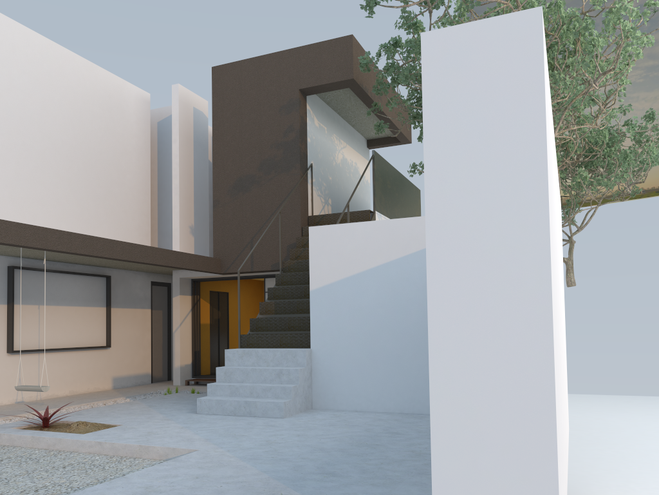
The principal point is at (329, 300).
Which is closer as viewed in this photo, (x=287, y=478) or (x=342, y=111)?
(x=287, y=478)

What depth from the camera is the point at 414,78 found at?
25.2 feet

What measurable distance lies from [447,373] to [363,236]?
458 centimetres

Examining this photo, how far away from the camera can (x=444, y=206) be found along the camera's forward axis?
7.73 feet

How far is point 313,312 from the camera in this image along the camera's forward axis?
7004 millimetres

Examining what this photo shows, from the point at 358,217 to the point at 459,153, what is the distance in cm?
707

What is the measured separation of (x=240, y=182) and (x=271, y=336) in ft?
12.2

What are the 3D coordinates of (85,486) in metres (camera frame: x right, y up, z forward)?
(-1.75, -1.33, 4.09)

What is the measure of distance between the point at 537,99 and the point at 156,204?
11.0 m

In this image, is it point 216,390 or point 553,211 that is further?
point 216,390

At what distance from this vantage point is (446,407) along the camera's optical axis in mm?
2324

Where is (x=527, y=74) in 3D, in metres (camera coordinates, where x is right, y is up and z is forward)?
(0.78, 0.89, 2.24)

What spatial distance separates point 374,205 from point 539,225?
291 inches

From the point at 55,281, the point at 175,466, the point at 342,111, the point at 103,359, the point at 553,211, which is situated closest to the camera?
the point at 553,211

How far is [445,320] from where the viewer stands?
7.67ft

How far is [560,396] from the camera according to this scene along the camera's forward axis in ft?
9.31

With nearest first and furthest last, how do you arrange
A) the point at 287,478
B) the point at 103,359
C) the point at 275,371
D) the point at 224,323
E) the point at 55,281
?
the point at 287,478, the point at 275,371, the point at 55,281, the point at 103,359, the point at 224,323

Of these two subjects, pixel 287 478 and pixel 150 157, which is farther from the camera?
pixel 150 157

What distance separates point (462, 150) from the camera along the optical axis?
2.33m

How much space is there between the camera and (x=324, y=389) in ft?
22.7

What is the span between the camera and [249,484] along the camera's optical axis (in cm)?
365

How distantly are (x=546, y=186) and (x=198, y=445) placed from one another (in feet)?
12.3

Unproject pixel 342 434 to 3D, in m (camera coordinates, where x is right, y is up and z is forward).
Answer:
(0.12, -1.24, 5.31)
